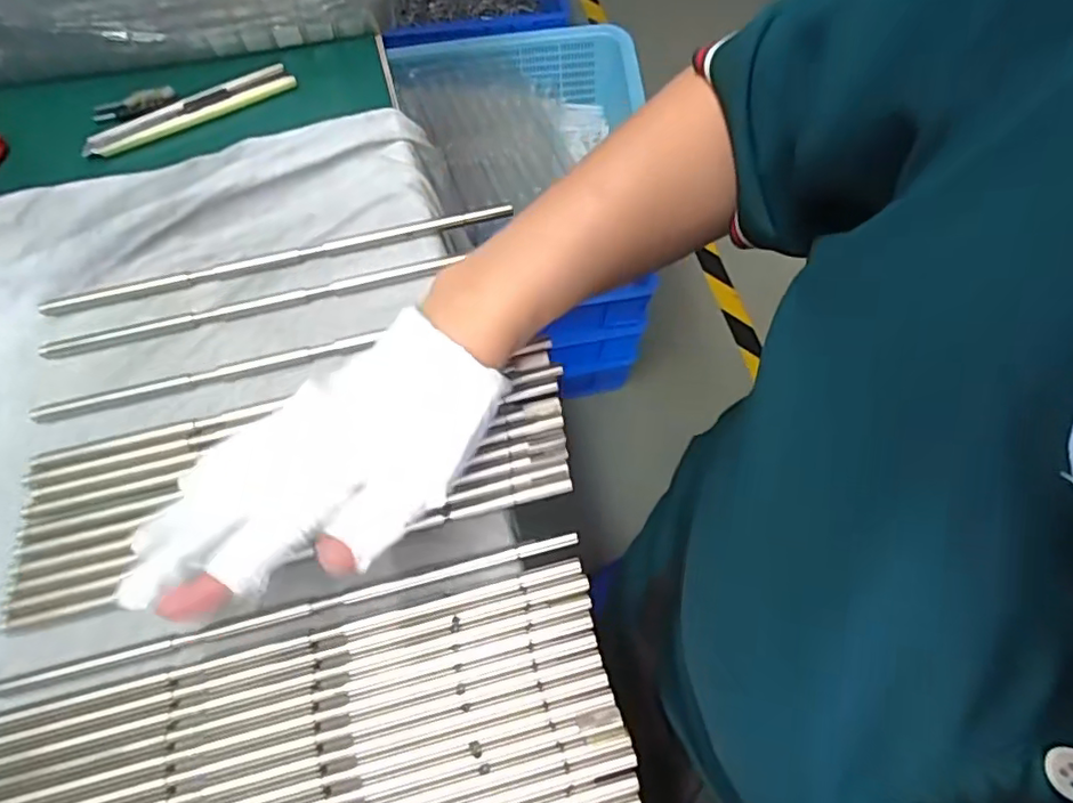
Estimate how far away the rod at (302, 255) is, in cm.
38.1
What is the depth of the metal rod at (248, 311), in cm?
36.1
